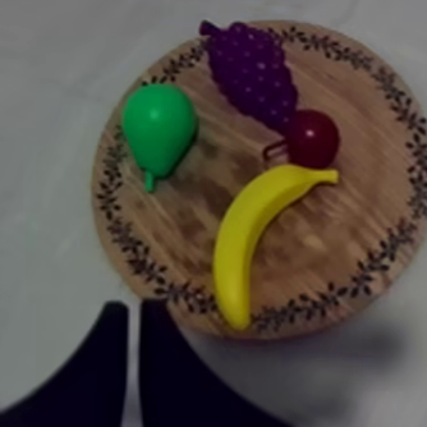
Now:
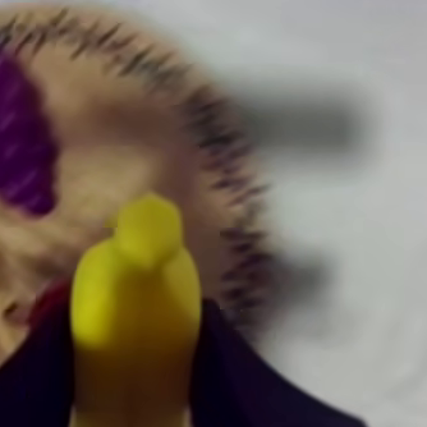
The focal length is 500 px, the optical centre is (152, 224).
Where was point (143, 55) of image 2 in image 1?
[347, 50]
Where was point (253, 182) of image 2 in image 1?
[416, 115]
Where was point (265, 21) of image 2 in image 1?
[413, 38]
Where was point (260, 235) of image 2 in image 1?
[423, 144]
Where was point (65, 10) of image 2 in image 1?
[297, 24]
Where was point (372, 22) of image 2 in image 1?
out of view
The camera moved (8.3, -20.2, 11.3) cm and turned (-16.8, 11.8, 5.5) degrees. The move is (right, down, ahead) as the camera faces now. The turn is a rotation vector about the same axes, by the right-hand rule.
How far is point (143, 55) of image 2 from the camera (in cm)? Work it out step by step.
Match in image 1: (347, 50)
Lens distortion: too large to triangulate
Depth by eye ≈ 26.9 cm
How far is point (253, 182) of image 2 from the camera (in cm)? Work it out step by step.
Match in image 1: (416, 115)
Lens distortion: too large to triangulate
Depth by eye ≈ 26.0 cm
